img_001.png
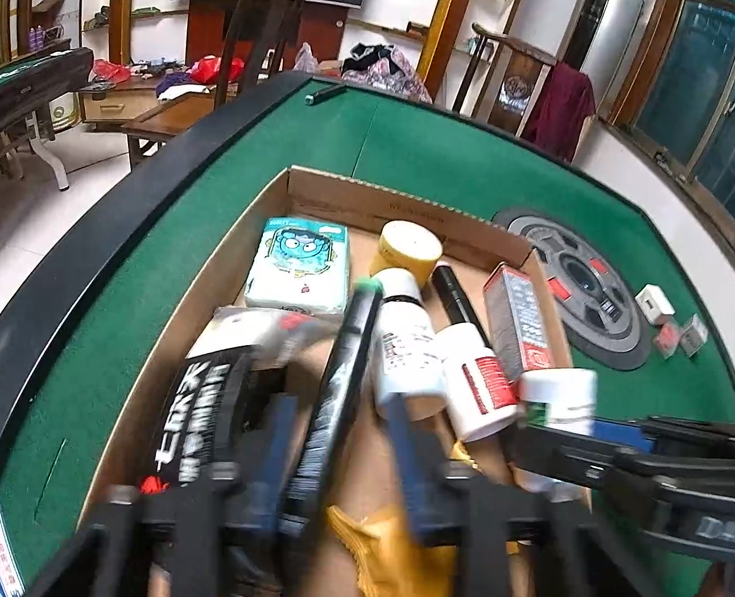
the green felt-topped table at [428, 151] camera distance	432 mm
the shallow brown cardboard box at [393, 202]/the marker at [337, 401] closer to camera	The marker
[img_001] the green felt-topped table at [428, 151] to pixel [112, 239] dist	381 mm
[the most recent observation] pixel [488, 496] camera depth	68 mm
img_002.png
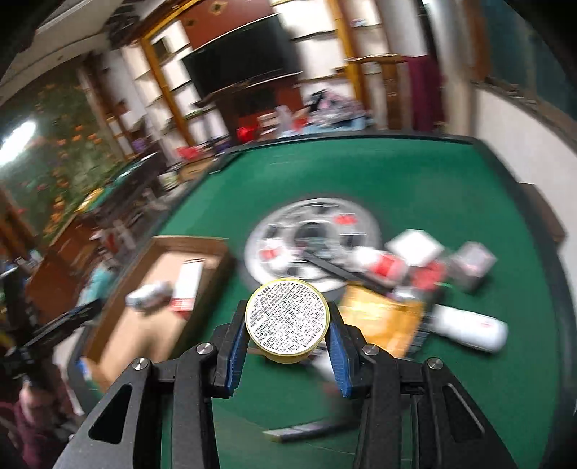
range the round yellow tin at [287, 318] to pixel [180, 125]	3106 mm
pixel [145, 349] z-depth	267 mm
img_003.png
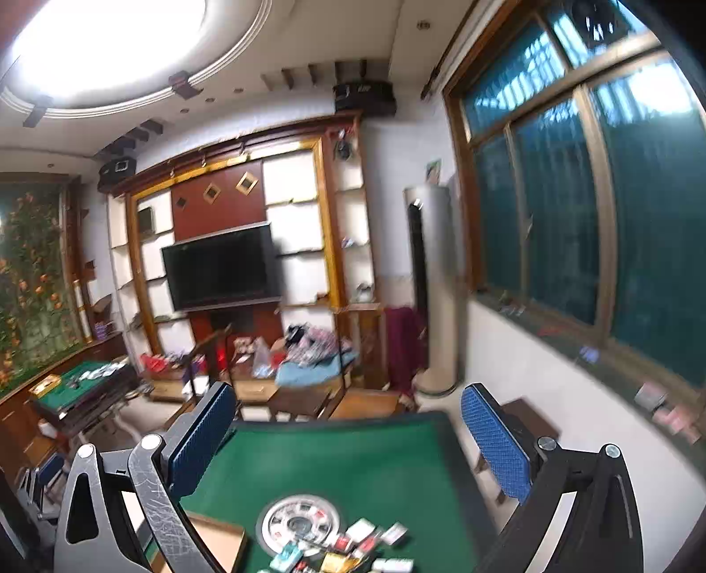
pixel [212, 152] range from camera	2129 mm
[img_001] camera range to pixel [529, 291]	227 mm
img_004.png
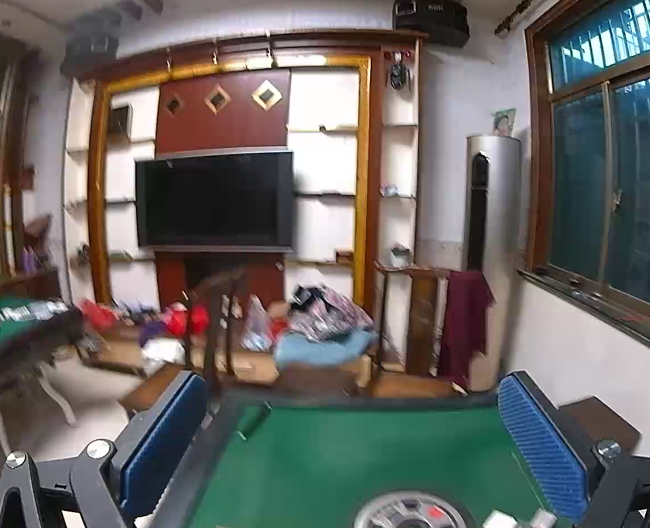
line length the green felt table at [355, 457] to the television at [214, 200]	2011 mm
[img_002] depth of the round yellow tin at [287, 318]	99 mm
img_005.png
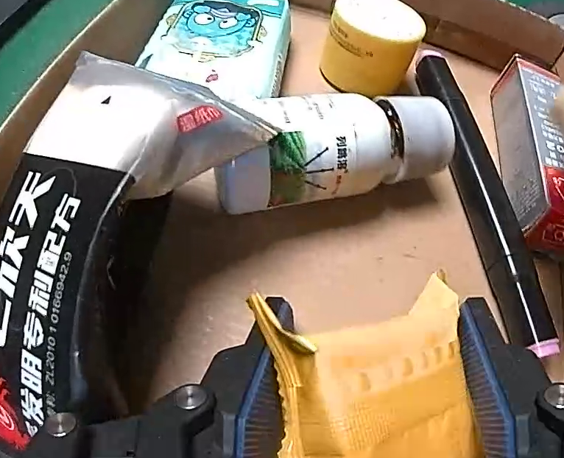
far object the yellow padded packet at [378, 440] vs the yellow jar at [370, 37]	The yellow jar
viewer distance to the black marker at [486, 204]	150 mm
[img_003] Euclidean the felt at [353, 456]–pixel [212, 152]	2664 mm
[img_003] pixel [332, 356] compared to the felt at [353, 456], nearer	The felt at [353, 456]
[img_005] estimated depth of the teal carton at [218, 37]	166 mm
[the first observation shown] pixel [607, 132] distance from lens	1548 mm
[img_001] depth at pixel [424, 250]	212 mm
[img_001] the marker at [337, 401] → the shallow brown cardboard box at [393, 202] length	168 mm
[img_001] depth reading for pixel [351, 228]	263 mm
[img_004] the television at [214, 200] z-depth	2292 mm
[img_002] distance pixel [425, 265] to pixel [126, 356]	458 mm
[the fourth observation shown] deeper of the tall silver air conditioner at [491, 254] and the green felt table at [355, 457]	The tall silver air conditioner
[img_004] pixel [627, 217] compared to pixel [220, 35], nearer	Pixel [627, 217]
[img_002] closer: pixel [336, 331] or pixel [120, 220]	Pixel [336, 331]
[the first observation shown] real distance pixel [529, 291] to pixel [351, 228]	139 mm
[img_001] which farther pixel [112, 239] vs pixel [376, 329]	Pixel [112, 239]
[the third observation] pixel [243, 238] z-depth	2239 mm
